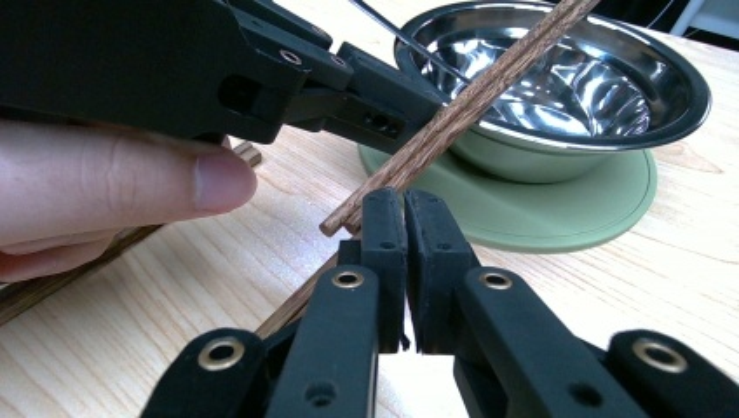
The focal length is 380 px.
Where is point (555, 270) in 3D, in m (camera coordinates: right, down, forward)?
(0.078, 0.026, 0.158)

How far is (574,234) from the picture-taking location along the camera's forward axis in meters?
0.17

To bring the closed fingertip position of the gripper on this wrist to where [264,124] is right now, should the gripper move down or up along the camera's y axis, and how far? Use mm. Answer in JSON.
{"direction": "up", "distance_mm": 25}

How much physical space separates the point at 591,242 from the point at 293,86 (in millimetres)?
149

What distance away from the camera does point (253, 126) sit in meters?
0.08

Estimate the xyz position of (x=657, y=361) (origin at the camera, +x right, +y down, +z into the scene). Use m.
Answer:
(0.044, 0.023, 0.057)

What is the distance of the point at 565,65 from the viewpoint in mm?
213

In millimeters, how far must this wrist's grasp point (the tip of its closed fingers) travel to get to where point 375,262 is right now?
33

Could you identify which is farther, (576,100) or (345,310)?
(576,100)

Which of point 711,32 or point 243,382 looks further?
point 711,32

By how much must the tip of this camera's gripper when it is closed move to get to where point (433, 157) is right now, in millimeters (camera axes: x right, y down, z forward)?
(12, -23, 8)

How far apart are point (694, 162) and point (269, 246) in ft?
0.76

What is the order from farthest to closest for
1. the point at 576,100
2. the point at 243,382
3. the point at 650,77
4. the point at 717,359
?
1. the point at 576,100
2. the point at 650,77
3. the point at 717,359
4. the point at 243,382

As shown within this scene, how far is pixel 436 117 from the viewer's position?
0.13m

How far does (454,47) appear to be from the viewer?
216 millimetres

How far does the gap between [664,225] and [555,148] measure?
0.09 meters

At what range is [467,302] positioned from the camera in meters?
0.07

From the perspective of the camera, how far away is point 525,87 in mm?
220

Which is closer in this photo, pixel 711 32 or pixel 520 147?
pixel 520 147

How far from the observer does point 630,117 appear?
180 mm

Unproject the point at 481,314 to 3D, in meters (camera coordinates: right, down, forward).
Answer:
(0.020, 0.019, 0.067)

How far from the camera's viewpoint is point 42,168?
66 millimetres

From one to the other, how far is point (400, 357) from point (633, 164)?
0.16 m

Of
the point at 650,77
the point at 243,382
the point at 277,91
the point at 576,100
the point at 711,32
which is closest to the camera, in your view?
the point at 243,382

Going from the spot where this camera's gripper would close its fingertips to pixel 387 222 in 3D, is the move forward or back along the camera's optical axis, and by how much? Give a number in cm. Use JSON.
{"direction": "back", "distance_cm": 2.4}

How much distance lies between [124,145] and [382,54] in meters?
0.24

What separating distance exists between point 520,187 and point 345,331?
0.15 metres
